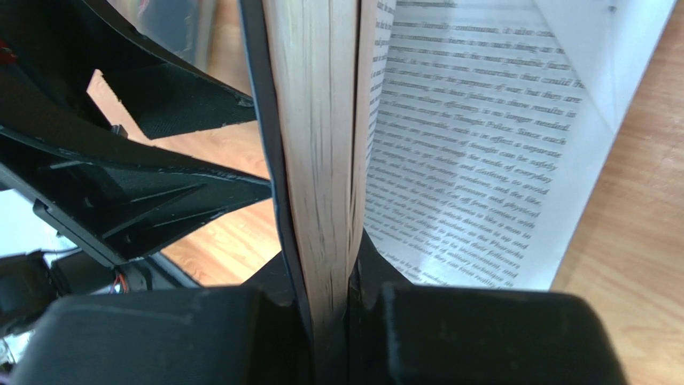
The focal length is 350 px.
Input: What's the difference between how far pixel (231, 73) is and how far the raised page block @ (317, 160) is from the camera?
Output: approx. 171mm
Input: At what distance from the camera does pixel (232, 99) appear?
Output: approx. 209mm
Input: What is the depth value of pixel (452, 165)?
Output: approx. 165mm
